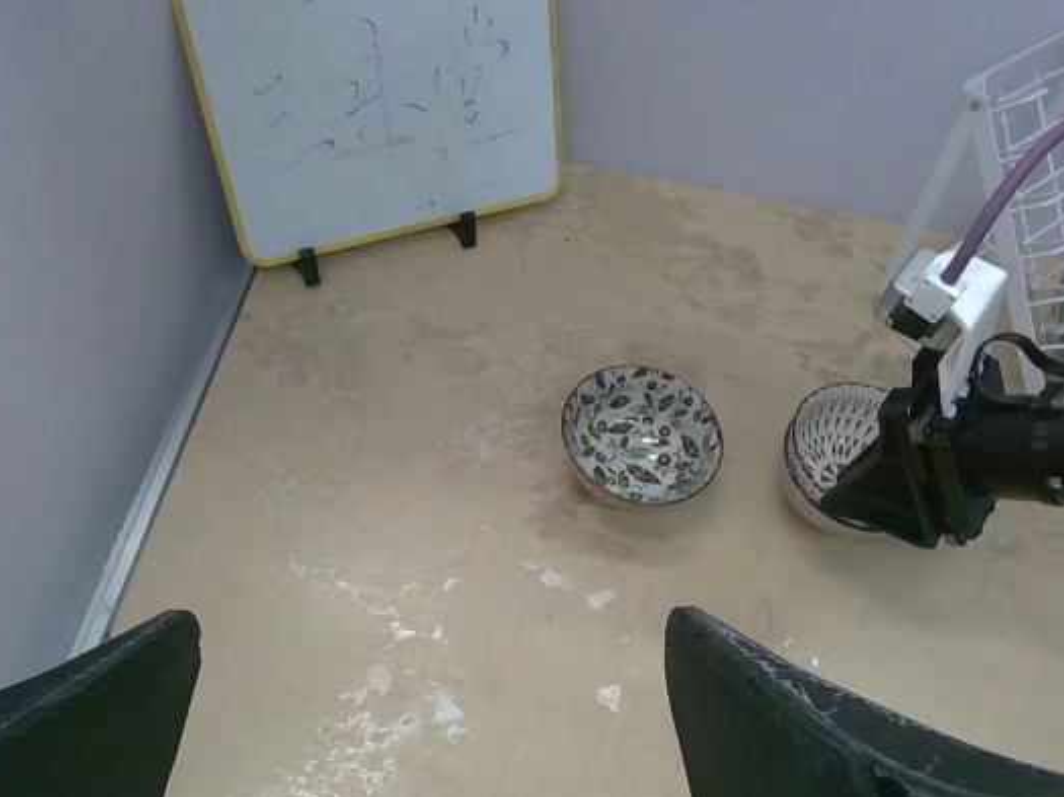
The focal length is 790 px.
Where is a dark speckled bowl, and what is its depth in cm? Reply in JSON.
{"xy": [641, 432], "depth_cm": 61.3}
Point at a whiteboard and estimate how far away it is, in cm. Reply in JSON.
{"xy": [367, 118], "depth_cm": 63.2}
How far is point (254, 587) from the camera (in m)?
0.546
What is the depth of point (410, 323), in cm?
66.6
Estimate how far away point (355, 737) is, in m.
0.504
